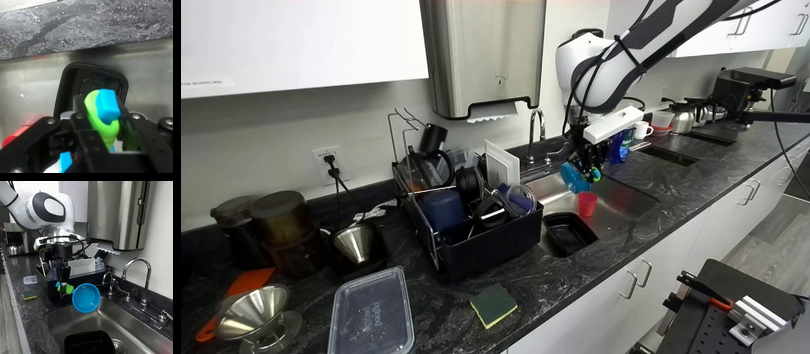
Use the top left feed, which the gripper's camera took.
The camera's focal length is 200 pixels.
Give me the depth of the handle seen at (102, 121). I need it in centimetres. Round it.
~14 cm
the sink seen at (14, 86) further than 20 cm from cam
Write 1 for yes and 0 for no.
1
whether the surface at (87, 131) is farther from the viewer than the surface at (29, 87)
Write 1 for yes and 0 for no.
0
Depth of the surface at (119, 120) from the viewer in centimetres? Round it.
~15 cm
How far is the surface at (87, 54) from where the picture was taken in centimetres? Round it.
~48 cm
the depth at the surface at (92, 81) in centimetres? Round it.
~50 cm
